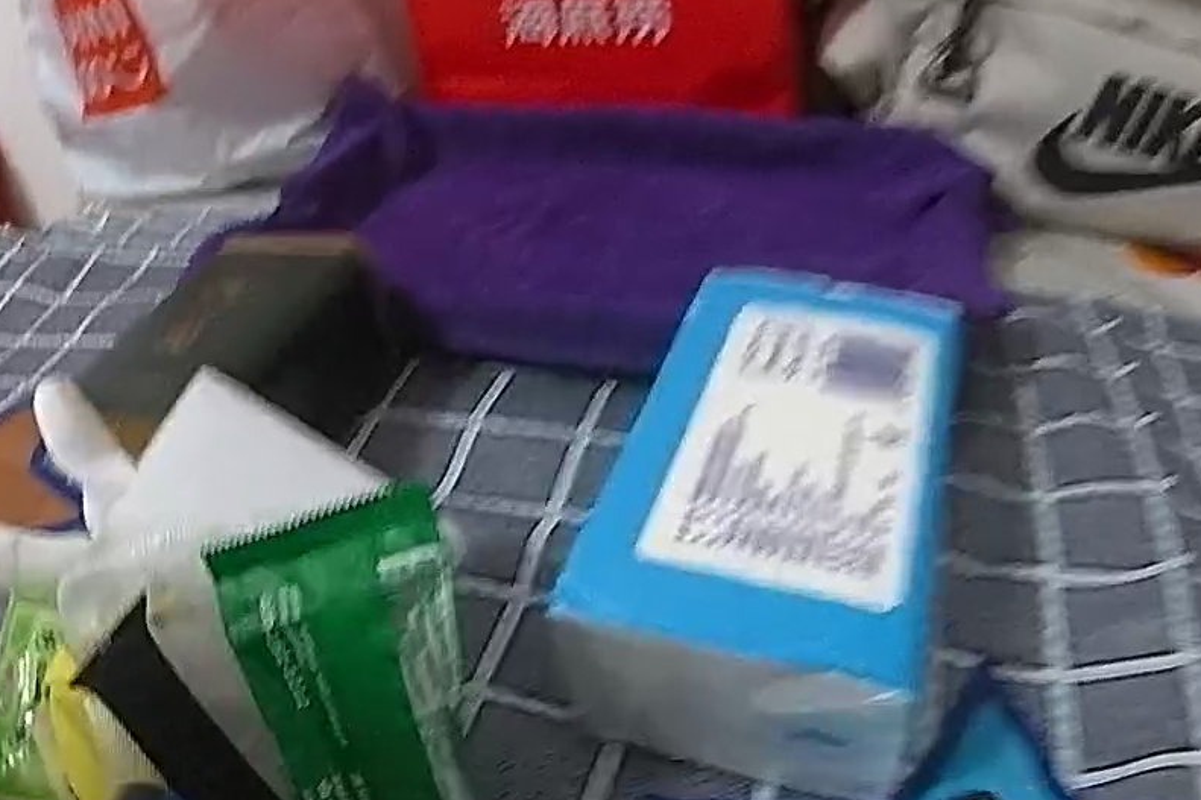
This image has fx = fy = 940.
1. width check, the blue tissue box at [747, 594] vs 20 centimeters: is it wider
no
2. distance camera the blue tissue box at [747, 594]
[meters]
Maybe 0.213 meters.
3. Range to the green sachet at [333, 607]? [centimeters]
Its depth is about 19.9 centimeters.
